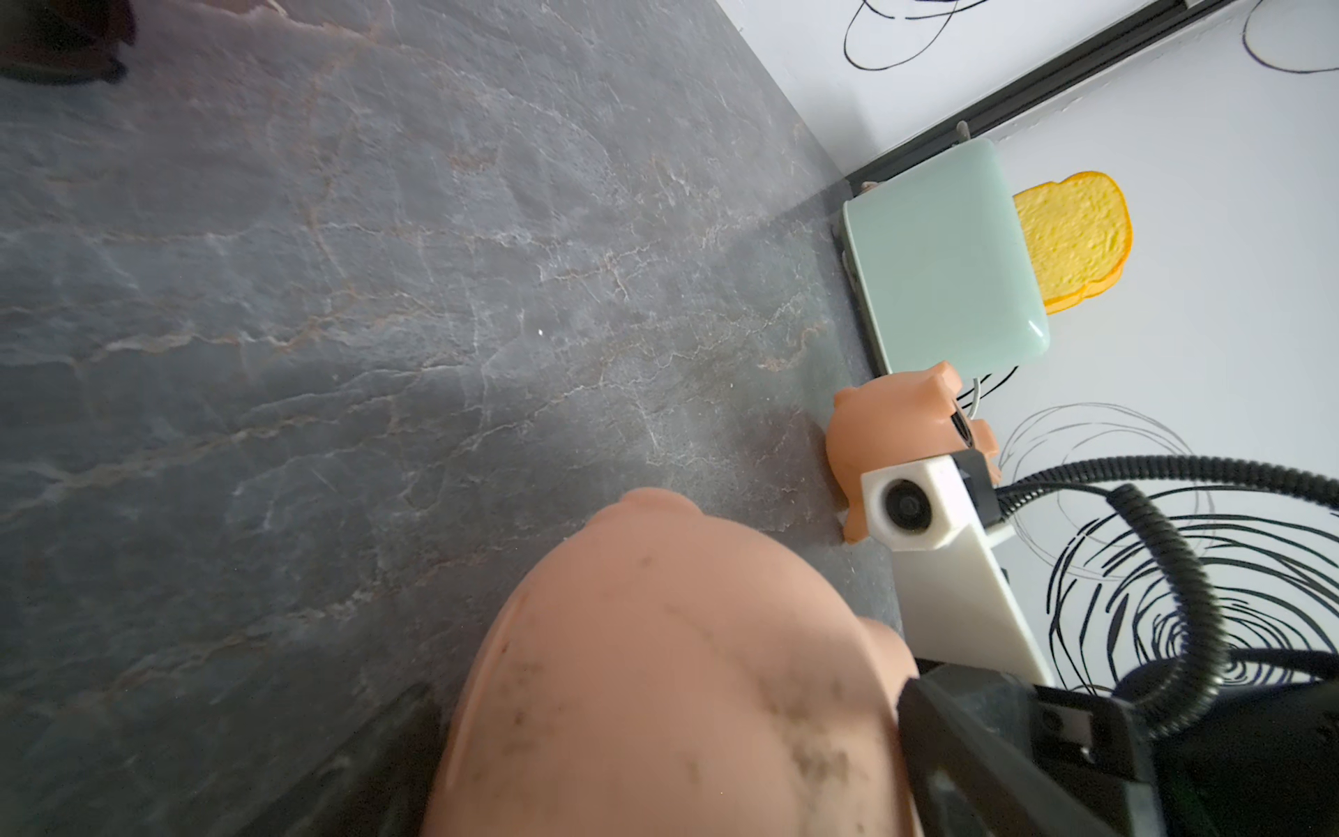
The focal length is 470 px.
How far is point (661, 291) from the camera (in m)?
0.24
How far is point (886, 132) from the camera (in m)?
0.67
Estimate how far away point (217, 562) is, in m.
0.10
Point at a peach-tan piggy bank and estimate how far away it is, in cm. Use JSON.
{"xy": [681, 695], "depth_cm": 7.4}
